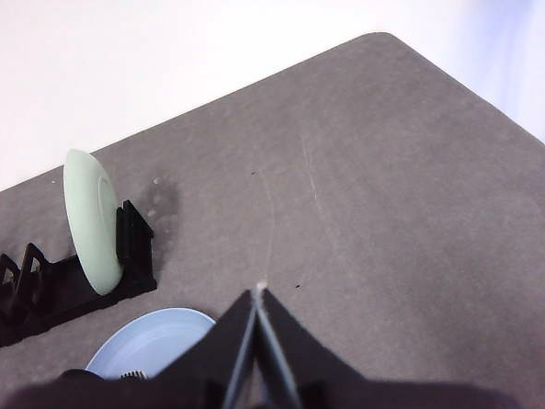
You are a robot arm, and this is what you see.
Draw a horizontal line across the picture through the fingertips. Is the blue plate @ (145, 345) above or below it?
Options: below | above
below
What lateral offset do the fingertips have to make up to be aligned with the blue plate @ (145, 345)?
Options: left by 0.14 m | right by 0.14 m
left by 0.14 m
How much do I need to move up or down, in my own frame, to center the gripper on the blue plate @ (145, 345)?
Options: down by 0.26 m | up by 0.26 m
down by 0.26 m
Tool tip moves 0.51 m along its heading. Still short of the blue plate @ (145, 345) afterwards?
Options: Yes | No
No
